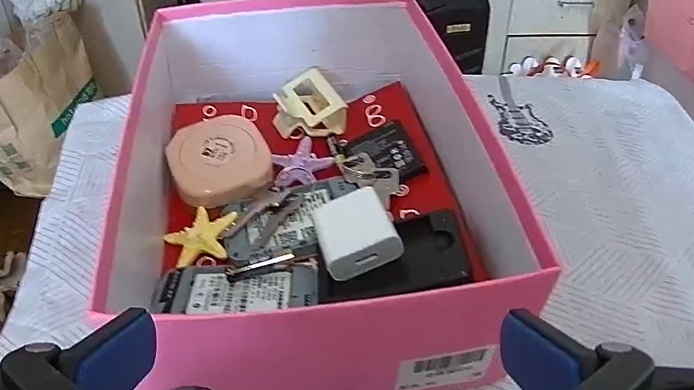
Locate a pink box with one point.

(316,347)

In this picture, how far from the camera is the yellow starfish? Round it. Don't use digits.

thirty-six centimetres

white charger visible? Reply YES or NO.

YES

Point to a grey phone battery.

(238,293)

